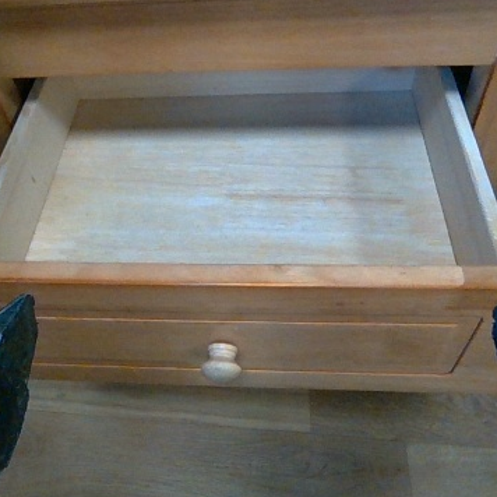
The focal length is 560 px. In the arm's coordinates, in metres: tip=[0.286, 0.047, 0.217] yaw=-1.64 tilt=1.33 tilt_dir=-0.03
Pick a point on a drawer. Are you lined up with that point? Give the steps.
Drawer: pixel (299, 222)
Going straight down, the gripper lands: below the image
Error right in the image ≈ 0.033 m
Error up in the image ≈ 0.237 m
Image right, in the arm's axes = (cos(yaw), sin(yaw)) = (cos(-1.64), sin(-1.64)) = (-0.069, -0.998)
Image up, in the arm's axes = (-sin(yaw), cos(yaw)) = (0.998, -0.069)
Move = error right × image right + error up × image up = 0.033 × (-0.069, -0.998) + 0.237 × (0.998, -0.069) = (0.234, -0.049) m
Target = tip + move = (0.286, 0.047) + (0.234, -0.049) = (0.520, -0.002) m
Distance to move = √(0.234² + (-0.049)²) = 0.239 m
Lined up (within 0.02 m)? 0.239 ≥ 0.02, so no
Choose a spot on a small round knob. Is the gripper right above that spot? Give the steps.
Small round knob: pixel (222, 369)
Going straight down, the gripper lands: below the image
Error right in the image ≈ -0.026 m
Error up in the image ≈ 0.102 m
Image right, in the arm's axes = (cos(yaw), sin(yaw)) = (cos(-1.64), sin(-1.64)) = (-0.069, -0.998)
Image up, in the arm's axes = (-sin(yaw), cos(yaw)) = (0.998, -0.069)
Move = error right × image right + error up × image up = -0.026 × (-0.069, -0.998) + 0.102 × (0.998, -0.069) = (0.104, 0.019) m
Target = tip + move = (0.286, 0.047) + (0.104, 0.019) = (0.390, 0.066) m
Distance to move = √(0.104² + 0.019²) = 0.106 m
Lined up (within 0.02 m)? 0.106 ≥ 0.02, so no
